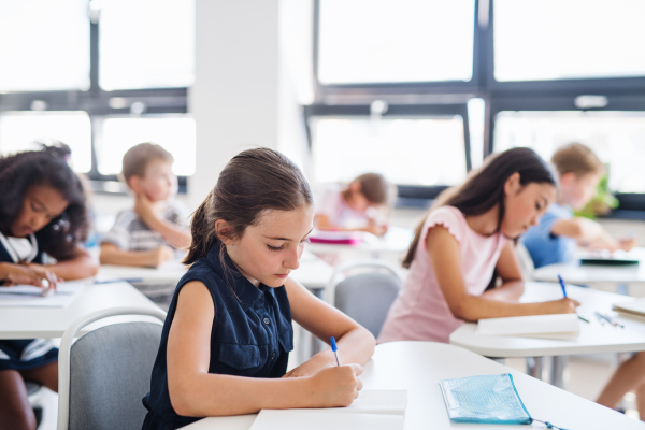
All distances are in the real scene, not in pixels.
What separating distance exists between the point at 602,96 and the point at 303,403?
3.35m

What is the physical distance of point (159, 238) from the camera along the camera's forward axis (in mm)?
2492

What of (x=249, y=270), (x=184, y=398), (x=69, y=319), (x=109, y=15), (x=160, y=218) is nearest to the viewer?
(x=184, y=398)

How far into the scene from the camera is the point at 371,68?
4.20 metres

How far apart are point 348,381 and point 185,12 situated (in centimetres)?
424

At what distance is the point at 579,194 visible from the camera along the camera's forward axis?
9.71 feet

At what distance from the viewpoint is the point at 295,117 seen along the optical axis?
427cm

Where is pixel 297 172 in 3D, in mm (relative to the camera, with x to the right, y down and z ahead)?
(-53, -89, 1125)

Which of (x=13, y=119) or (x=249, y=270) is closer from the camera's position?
(x=249, y=270)

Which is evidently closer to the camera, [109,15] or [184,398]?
[184,398]

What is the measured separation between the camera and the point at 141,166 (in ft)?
8.18

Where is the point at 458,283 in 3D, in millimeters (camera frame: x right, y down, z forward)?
(397, 199, 1570)

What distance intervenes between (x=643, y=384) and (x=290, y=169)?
148cm

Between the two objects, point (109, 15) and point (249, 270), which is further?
point (109, 15)

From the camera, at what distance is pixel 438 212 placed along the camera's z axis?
68.3 inches

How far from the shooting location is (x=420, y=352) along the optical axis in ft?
4.14

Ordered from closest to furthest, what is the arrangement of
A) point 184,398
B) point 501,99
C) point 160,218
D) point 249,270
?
point 184,398 → point 249,270 → point 160,218 → point 501,99

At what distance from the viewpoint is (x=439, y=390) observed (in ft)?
3.41

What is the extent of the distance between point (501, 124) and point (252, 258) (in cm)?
320

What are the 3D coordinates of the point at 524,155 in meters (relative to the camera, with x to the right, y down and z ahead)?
(0.66, -0.20, 1.77)

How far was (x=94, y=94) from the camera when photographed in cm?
493

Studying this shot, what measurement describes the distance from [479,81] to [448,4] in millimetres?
594

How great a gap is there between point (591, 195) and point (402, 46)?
1787 mm
